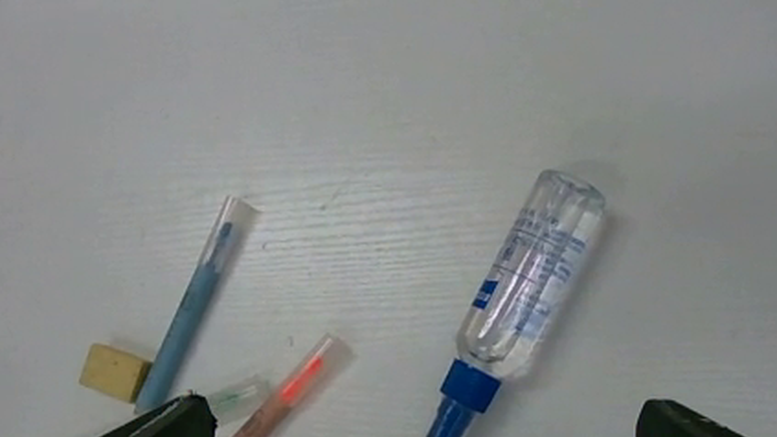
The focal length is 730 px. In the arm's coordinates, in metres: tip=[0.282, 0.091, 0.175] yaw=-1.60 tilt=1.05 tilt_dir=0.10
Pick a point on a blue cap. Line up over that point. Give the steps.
Blue cap: at (469, 390)
Going straight down, the gripper lands at: (519, 428)
Offset right in the image ≈ -0.017 m
Offset up in the image ≈ 0.015 m
Image right, in the arm's axes = (cos(yaw), sin(yaw)) = (cos(-1.60), sin(-1.60)) = (-0.029, -1.000)
Image up, in the arm's axes = (-sin(yaw), cos(yaw)) = (1.000, -0.029)
Move = offset right × image right + offset up × image up = -0.017 × (-0.029, -1.000) + 0.015 × (1.000, -0.029) = (0.015, 0.017) m
Goal = tip + move = (0.282, 0.091) + (0.015, 0.017) = (0.297, 0.108) m
Length of the move = √(0.015² + 0.017²) = 0.023 m
Lined up already (within 0.02 m)? 0.023 ≥ 0.02, so no
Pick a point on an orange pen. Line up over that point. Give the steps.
Orange pen: at (329, 353)
Going straight down, the gripper lands at: (519, 428)
Offset right in the image ≈ -0.088 m
Offset up in the image ≈ 0.036 m
Image right, in the arm's axes = (cos(yaw), sin(yaw)) = (cos(-1.60), sin(-1.60)) = (-0.029, -1.000)
Image up, in the arm's axes = (-sin(yaw), cos(yaw)) = (1.000, -0.029)
Move = offset right × image right + offset up × image up = -0.088 × (-0.029, -1.000) + 0.036 × (1.000, -0.029) = (0.039, 0.087) m
Goal = tip + move = (0.282, 0.091) + (0.039, 0.087) = (0.321, 0.178) m
Length of the move = √(0.039² + 0.087²) = 0.095 m
Lined up already (within 0.02 m)? 0.095 ≥ 0.02, so no
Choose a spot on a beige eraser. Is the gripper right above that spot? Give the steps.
Beige eraser: at (114, 371)
Going straight down, the gripper lands at: (519, 428)
Offset right in the image ≈ -0.199 m
Offset up in the image ≈ 0.030 m
Image right, in the arm's axes = (cos(yaw), sin(yaw)) = (cos(-1.60), sin(-1.60)) = (-0.029, -1.000)
Image up, in the arm's axes = (-sin(yaw), cos(yaw)) = (1.000, -0.029)
Move = offset right × image right + offset up × image up = -0.199 × (-0.029, -1.000) + 0.030 × (1.000, -0.029) = (0.036, 0.198) m
Goal = tip + move = (0.282, 0.091) + (0.036, 0.198) = (0.318, 0.289) m
Length of the move = √(0.036² + 0.198²) = 0.201 m
Lined up (within 0.02 m)? 0.201 ≥ 0.02, so no
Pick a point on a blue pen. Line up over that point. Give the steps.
Blue pen: at (236, 213)
Going straight down, the gripper lands at: (519, 428)
Offset right in the image ≈ -0.139 m
Offset up in the image ≈ 0.109 m
Image right, in the arm's axes = (cos(yaw), sin(yaw)) = (cos(-1.60), sin(-1.60)) = (-0.029, -1.000)
Image up, in the arm's axes = (-sin(yaw), cos(yaw)) = (1.000, -0.029)
Move = offset right × image right + offset up × image up = -0.139 × (-0.029, -1.000) + 0.109 × (1.000, -0.029) = (0.113, 0.136) m
Goal = tip + move = (0.282, 0.091) + (0.113, 0.136) = (0.395, 0.227) m
Length of the move = √(0.113² + 0.136²) = 0.177 m
Lined up already (within 0.02 m)? 0.177 ≥ 0.02, so no
